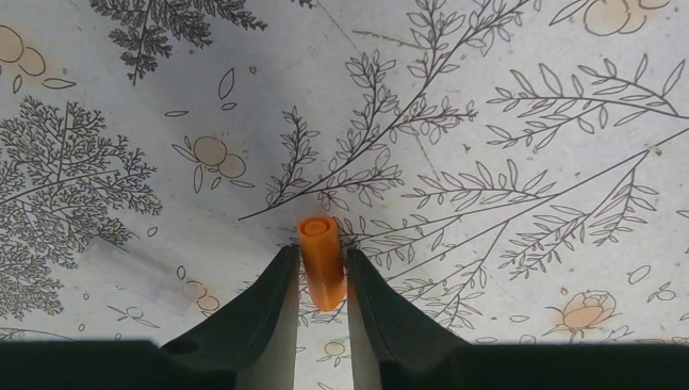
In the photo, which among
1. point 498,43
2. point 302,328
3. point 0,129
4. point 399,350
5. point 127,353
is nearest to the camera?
point 127,353

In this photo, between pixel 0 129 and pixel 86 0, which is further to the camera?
pixel 0 129

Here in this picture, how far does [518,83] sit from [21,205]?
0.522 ft

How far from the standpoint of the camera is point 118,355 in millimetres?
33

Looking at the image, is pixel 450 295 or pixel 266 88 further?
pixel 450 295

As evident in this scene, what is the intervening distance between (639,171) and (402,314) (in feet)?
0.271

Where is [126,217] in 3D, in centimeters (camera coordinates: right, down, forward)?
(-7.2, 0.8, 14.9)

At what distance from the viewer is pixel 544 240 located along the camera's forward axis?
141 millimetres

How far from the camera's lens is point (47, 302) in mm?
178

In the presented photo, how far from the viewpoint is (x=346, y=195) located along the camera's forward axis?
0.450 ft

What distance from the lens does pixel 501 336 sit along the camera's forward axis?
167 millimetres

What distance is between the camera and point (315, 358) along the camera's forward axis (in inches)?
7.26

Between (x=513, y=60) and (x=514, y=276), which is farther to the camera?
(x=514, y=276)

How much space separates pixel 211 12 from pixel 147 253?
3.51 inches

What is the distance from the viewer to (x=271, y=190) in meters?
0.138

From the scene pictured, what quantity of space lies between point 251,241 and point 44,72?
0.076 meters

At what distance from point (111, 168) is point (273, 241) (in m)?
0.055

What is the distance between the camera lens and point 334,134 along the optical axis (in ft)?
0.413

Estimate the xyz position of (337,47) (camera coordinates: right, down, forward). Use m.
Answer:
(-0.002, -0.036, 0.112)

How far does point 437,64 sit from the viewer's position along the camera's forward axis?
0.113 meters

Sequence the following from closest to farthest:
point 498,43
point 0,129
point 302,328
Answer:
point 498,43 → point 0,129 → point 302,328

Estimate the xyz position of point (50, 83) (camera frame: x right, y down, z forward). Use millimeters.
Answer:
(-81, -31, 123)
